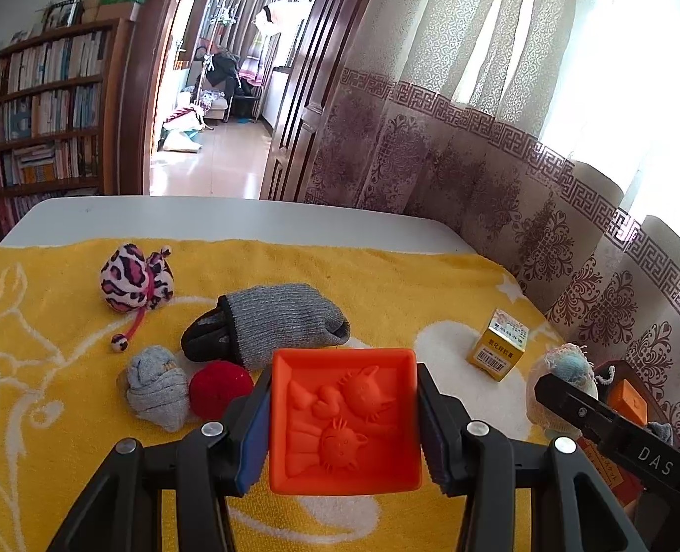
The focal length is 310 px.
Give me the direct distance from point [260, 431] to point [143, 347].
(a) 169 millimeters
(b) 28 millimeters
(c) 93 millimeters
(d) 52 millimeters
(a)
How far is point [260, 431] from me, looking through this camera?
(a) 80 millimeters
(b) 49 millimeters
(a)
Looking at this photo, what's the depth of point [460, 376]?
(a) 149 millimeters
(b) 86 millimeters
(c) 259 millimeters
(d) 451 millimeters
(c)
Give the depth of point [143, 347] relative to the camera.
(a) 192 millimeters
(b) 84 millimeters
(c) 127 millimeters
(a)
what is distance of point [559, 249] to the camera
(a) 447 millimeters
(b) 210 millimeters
(a)
